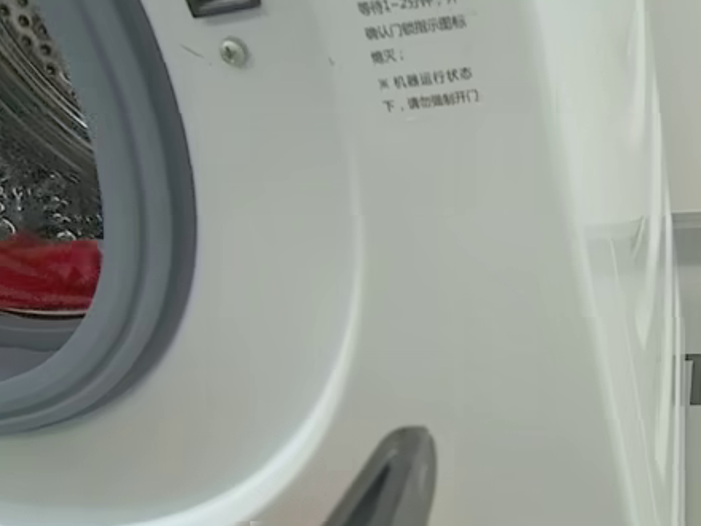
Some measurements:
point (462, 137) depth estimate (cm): 22
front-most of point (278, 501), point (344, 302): point (344, 302)
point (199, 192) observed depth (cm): 29
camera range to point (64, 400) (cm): 36
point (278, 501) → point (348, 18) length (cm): 20
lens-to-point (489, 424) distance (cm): 28
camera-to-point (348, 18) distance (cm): 22
